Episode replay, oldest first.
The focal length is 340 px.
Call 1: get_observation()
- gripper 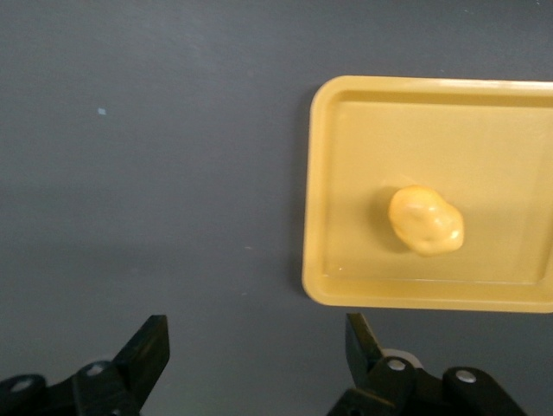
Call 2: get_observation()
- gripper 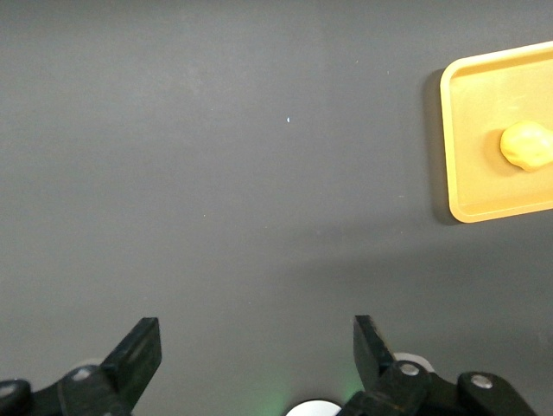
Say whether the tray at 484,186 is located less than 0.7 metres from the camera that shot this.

yep

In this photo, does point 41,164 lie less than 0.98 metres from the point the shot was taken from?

yep

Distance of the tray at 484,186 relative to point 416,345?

0.319 metres

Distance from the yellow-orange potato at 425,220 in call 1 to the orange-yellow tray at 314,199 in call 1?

0.119 metres

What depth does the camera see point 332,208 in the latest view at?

0.586 metres

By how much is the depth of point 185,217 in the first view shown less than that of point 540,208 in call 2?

0.139 metres

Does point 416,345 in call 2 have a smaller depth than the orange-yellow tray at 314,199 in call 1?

nope

